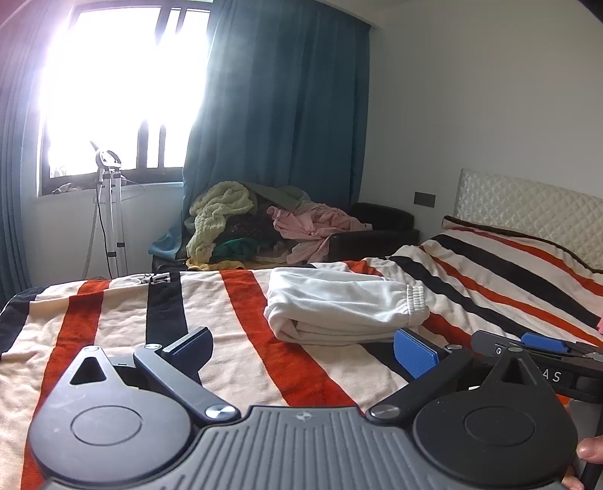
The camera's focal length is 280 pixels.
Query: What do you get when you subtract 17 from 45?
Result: 28
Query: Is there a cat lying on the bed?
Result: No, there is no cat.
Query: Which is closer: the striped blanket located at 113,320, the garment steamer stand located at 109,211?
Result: the striped blanket
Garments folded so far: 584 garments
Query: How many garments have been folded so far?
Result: 584 garments
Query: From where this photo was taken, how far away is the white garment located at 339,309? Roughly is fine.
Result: 2 feet
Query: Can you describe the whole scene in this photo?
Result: A bedroom is seen from just behind a dark gripper, with a striped bed cover and a folded white garment lying on it. Behind the bed are a heap of fabrics, a slim stand, and a bright window with blue curtains. Part of another gripper and some fingers show at the right edge.
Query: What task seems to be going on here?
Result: Folding clothes on a bed
